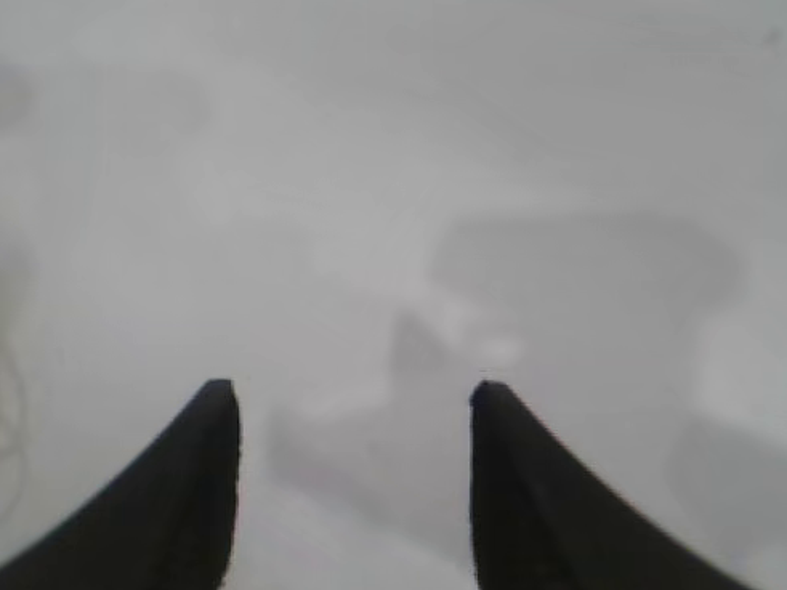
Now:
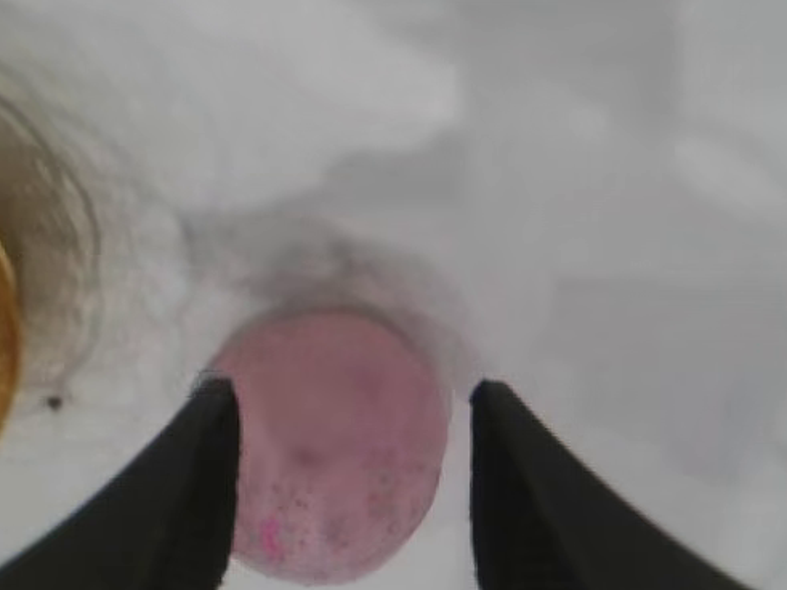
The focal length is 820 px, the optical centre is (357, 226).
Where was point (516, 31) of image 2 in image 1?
hidden
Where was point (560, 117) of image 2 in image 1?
hidden
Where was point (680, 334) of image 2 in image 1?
out of view
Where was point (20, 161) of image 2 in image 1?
hidden
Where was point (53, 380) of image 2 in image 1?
out of view
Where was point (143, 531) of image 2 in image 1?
on the gripper
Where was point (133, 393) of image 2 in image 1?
out of view
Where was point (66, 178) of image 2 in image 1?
hidden
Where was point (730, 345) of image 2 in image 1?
out of view
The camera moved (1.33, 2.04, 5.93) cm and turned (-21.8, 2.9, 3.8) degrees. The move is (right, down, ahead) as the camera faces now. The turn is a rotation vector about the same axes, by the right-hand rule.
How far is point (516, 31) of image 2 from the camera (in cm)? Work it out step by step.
Same point in image 1: hidden, so can't triangulate
Estimated depth ≈ 18.3 cm
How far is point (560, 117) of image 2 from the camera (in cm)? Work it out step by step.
Same point in image 1: hidden, so can't triangulate
Estimated depth ≈ 18.4 cm
